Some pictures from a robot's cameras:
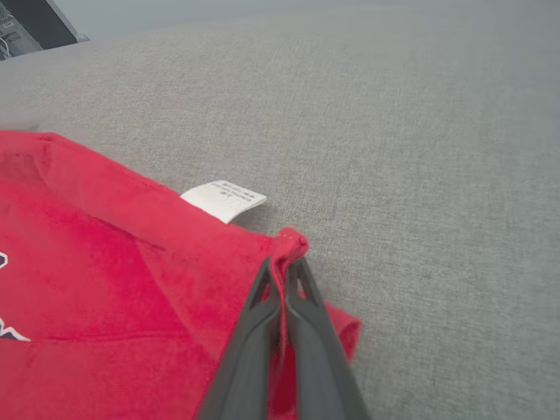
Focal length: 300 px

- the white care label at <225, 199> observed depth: 5.7 in
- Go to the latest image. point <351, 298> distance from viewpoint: 4.8 in
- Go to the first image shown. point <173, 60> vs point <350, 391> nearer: Point <350, 391>
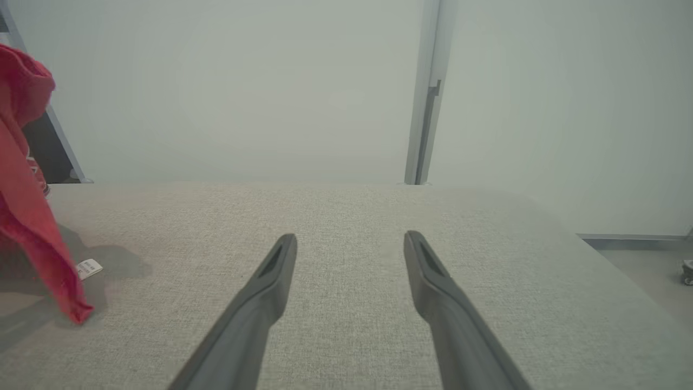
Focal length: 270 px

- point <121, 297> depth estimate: 8.6 in
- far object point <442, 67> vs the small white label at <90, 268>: Point <442, 67>
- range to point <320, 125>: 27.5 in
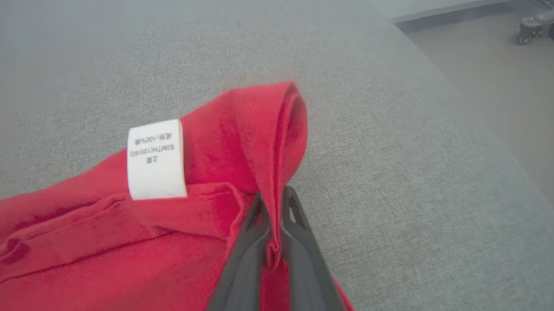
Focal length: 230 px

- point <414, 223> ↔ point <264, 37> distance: 9.0 in
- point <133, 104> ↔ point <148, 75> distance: 1.7 in
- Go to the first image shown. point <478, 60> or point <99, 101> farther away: Point <99, 101>
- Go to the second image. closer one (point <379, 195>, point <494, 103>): Point <379, 195>
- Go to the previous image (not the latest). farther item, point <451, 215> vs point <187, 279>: Point <451, 215>
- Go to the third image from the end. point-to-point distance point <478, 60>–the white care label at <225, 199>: 7.0 in
